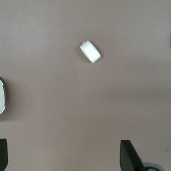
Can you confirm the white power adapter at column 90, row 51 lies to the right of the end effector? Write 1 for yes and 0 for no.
1
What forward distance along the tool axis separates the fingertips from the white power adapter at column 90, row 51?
40.5 centimetres
